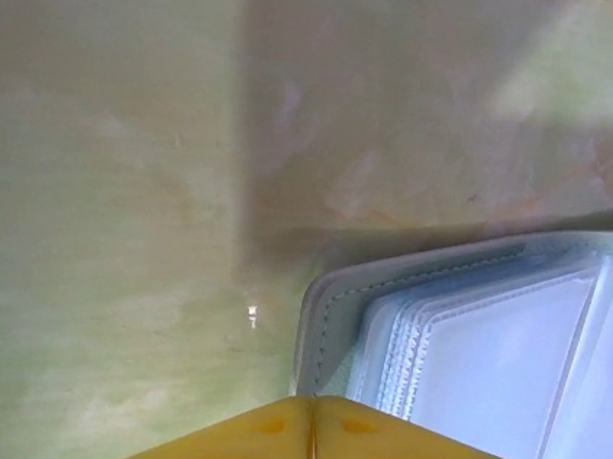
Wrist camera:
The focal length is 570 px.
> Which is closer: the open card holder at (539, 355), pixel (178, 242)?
pixel (178, 242)
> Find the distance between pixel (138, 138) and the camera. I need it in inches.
about 3.0 in
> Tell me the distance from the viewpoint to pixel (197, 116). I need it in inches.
about 3.1 in
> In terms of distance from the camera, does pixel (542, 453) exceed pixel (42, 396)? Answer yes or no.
yes
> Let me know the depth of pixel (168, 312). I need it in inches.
about 3.4 in
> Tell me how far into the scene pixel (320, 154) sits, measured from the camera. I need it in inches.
about 3.6 in
